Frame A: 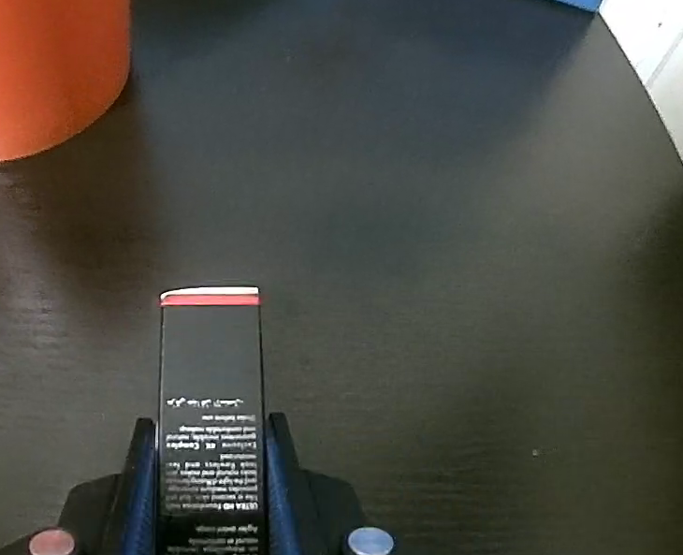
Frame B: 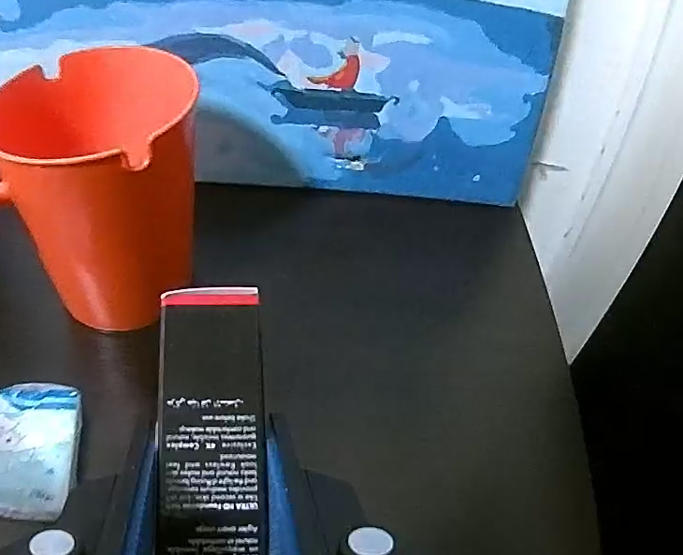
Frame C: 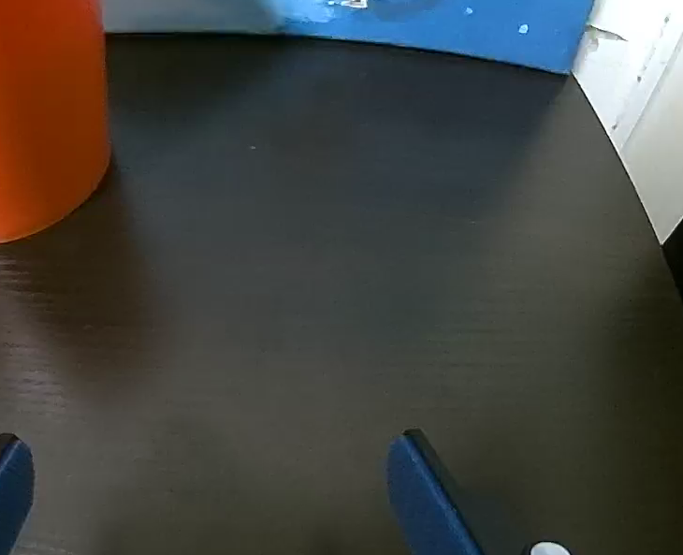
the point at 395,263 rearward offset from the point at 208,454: 2.1 inches
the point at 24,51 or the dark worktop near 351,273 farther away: the dark worktop near 351,273
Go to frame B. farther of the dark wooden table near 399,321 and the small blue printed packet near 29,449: the dark wooden table
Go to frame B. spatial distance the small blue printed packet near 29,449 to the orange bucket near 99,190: 5.9 inches
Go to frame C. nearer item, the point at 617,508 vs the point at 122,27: the point at 617,508
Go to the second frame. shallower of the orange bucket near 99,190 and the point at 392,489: the orange bucket near 99,190
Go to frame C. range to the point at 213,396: 7.0 inches
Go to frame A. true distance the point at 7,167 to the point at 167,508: 5.3 inches
